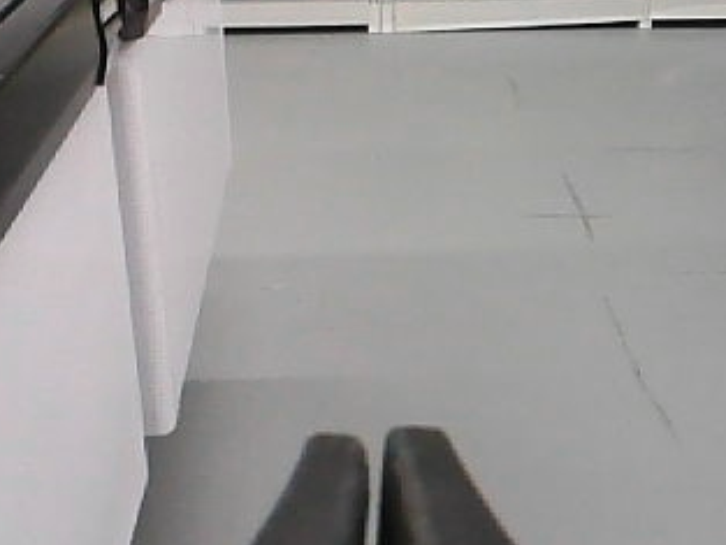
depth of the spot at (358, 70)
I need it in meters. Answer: About 3.49 m
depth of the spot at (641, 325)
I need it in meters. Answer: About 2.05 m
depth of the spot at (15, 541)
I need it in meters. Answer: About 0.69 m
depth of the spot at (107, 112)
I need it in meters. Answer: About 0.96 m
